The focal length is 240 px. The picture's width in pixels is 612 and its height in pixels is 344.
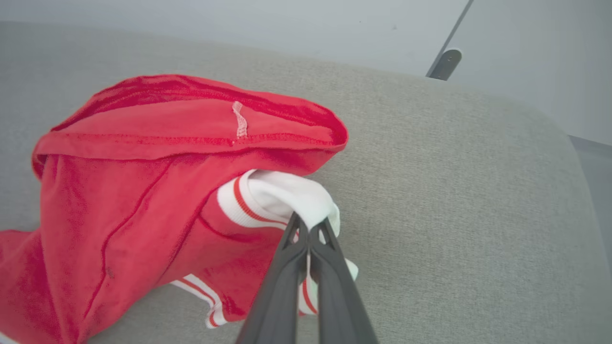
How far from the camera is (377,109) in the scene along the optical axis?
287 millimetres

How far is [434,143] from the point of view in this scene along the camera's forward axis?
0.270 metres

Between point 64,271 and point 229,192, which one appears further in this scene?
point 64,271

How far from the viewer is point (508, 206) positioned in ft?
0.805

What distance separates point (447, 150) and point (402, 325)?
0.612 feet

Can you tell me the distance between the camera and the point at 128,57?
1.022ft

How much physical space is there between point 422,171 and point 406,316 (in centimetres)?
13.9

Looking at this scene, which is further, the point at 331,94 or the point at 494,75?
the point at 494,75

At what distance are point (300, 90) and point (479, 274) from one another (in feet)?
0.875

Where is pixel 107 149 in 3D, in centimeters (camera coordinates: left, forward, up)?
(12.8, 15.0, 1.4)

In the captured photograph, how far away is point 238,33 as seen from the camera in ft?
1.651

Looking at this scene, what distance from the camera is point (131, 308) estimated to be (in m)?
0.187

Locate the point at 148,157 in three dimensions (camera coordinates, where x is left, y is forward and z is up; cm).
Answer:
(10.0, 15.0, 0.8)

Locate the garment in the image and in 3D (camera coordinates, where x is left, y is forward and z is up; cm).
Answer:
(157,190), at (9.3, 14.8, -1.3)

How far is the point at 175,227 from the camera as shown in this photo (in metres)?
0.136

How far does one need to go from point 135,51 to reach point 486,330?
19.98 inches

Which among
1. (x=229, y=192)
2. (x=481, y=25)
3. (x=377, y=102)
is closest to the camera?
(x=229, y=192)

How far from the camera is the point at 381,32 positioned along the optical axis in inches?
17.40
